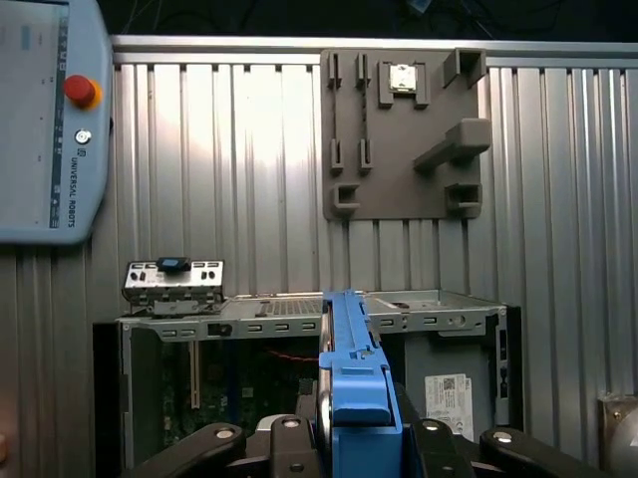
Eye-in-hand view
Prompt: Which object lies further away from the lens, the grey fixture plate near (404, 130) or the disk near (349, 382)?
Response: The grey fixture plate sits farther back.

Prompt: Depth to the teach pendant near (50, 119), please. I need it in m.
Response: It's roughly 0.447m from the lens.

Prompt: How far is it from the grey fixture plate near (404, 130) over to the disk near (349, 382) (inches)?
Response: 17.6in

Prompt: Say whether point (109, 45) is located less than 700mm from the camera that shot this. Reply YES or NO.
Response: YES

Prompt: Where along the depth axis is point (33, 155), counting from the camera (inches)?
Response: Maybe 17.6in.

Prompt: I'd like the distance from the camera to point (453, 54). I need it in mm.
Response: 482mm, roughly.

